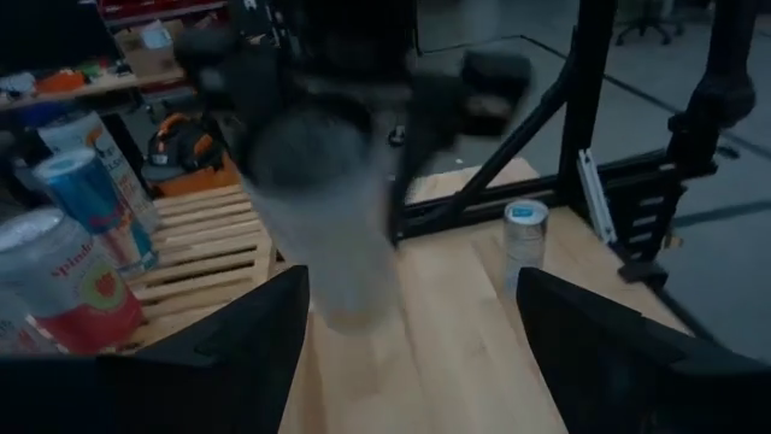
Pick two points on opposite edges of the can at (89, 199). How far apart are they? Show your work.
Actual size ~ 13.8 cm
Opposite edges: (59, 153), (138, 273)
Size in pixels = sqrt((138 - 59)**2 + (273 - 153)**2) = 144 px
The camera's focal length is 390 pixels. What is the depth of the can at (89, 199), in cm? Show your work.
Distance from the camera = focal length * actual size / size in pixels = 390 * 13.8 / 144 = 37.4 cm
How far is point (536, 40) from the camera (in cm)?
436.2
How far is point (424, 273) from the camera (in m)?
0.610
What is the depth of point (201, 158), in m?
2.132
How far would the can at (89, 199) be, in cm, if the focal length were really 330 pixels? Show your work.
Distance from the camera = focal length * actual size / size in pixels = 330 * 13.8 / 144 = 31.6 cm
